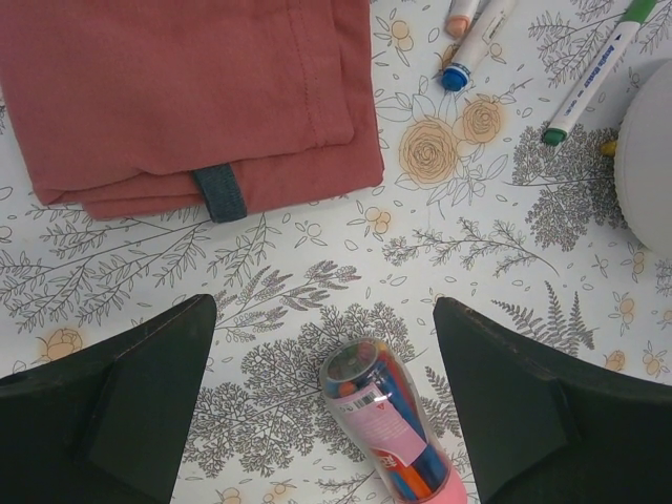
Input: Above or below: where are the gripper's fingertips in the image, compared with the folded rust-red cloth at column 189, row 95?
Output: Below
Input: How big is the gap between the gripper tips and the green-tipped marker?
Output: About 245 millimetres
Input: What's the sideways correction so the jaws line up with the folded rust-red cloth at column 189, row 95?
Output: Left: 62 millimetres
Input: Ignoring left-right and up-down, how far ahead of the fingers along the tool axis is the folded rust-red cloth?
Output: About 93 millimetres
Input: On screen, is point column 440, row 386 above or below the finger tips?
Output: Below
